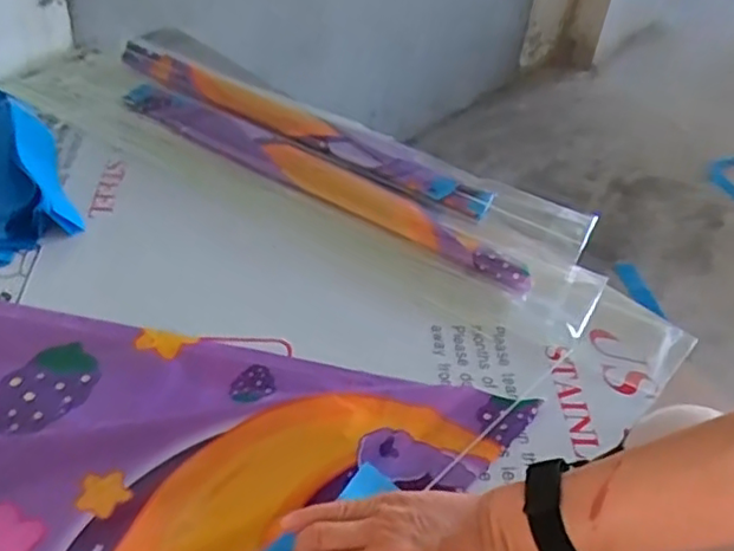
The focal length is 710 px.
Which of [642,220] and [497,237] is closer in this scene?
[497,237]

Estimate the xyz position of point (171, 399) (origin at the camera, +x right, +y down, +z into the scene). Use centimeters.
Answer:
(-15.3, 9.7, 55.3)

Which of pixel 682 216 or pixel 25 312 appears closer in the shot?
pixel 25 312

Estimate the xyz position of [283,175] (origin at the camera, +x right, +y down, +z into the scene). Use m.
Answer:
(-0.090, -0.107, 0.758)

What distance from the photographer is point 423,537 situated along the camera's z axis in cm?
42.5

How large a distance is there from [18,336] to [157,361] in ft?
0.401

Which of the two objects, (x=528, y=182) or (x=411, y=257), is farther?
(x=528, y=182)

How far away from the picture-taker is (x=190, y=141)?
31.14 inches

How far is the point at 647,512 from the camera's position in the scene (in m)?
0.369

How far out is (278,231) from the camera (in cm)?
70.8

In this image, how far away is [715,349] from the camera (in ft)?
4.391

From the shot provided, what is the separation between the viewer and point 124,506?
19.32 inches

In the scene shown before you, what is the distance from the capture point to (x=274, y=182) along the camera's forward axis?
0.750 meters

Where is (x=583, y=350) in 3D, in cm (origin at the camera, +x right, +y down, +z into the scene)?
(19.0, 6.6, 62.0)

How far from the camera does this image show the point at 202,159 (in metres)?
0.772

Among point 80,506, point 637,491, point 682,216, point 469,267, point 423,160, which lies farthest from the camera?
point 682,216

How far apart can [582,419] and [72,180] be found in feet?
1.827

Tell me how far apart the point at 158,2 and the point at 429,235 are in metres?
1.351

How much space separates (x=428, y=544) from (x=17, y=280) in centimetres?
44.6

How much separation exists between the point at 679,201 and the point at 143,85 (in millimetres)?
1083

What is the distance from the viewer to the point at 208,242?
69.3 cm

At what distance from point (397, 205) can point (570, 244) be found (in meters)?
0.179

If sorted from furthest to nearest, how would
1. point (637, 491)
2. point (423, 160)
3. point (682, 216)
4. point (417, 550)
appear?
1. point (682, 216)
2. point (423, 160)
3. point (417, 550)
4. point (637, 491)
